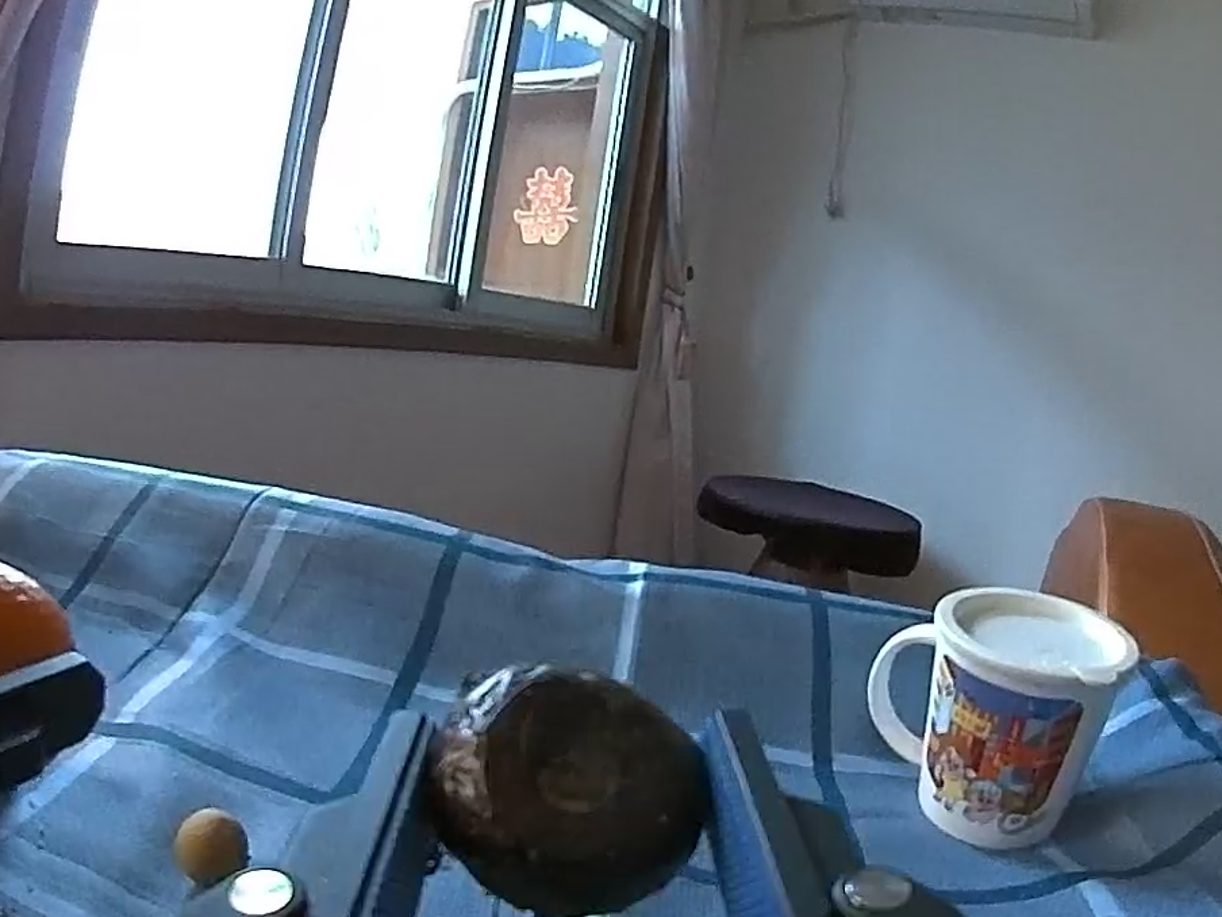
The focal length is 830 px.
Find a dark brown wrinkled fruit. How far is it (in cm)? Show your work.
Position in the image: (569, 790)
Edges: (450, 716), (677, 867)
Span in pixels = √((677 - 450)² + (867 - 716)²) = 273 px
True span ≈ 3.7 cm
Depth = focal length · true span / span in pixels = 830 · 3.7 / 273 = 11.2 cm
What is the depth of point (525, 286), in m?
2.239
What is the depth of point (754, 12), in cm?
242.1
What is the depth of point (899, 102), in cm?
220.4
